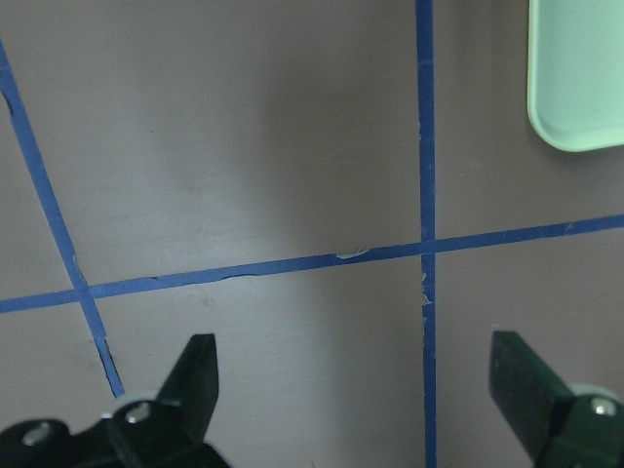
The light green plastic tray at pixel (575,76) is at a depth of 28 centimeters.
